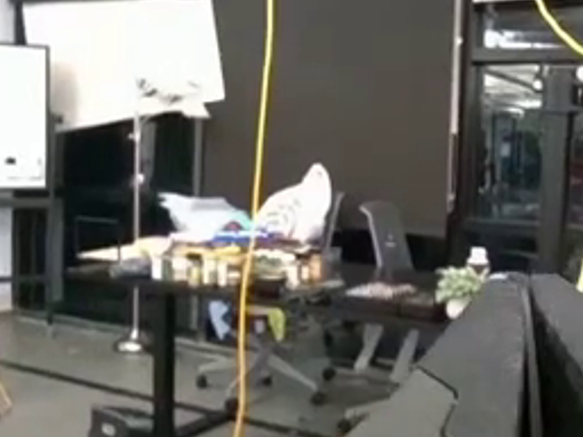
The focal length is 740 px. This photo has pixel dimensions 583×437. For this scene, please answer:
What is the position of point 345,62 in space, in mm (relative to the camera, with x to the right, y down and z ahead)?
(288, -805, 3782)

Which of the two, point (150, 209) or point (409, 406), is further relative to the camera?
point (150, 209)

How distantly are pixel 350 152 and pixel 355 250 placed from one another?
1.644 ft

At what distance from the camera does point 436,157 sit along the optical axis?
3.561 m

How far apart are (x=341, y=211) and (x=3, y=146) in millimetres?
2266

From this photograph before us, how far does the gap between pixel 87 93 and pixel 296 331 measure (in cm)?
217.8

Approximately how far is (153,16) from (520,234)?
8.622ft

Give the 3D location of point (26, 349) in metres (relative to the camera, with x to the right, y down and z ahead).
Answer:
(-1.584, 0.805, 4.995)

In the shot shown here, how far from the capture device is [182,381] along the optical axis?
418.2 cm

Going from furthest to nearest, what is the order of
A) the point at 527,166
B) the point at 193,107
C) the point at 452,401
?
the point at 193,107 → the point at 527,166 → the point at 452,401

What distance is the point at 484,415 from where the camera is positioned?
64 millimetres

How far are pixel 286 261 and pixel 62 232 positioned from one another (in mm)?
3249

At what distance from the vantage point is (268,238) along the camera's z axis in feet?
9.310

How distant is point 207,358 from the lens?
14.554 feet

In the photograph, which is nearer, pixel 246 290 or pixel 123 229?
pixel 246 290

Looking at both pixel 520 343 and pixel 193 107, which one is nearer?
pixel 520 343

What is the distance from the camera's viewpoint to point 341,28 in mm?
3782

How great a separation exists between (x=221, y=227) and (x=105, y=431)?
1234mm

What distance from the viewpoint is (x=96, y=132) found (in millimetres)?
5223

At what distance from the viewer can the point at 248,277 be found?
252.9 cm

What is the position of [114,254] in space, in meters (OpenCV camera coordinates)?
(-0.629, 0.131, 2.919)

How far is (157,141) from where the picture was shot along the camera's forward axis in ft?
15.957

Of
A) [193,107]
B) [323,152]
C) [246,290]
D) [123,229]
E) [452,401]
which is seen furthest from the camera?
[123,229]
